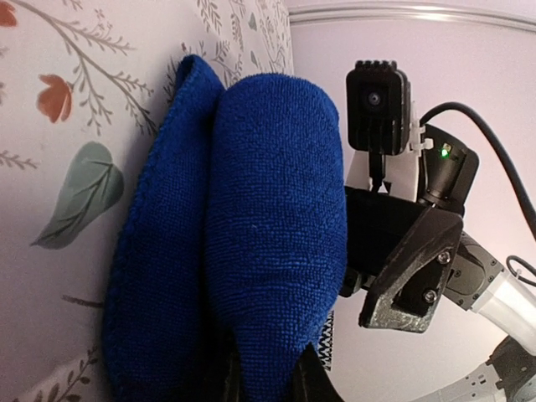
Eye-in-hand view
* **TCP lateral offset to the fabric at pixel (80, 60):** 4.8 cm left
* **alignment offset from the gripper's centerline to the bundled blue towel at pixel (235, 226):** 0.9 cm left; 4.3 cm up
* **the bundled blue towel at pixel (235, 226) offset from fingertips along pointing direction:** 0.9 cm
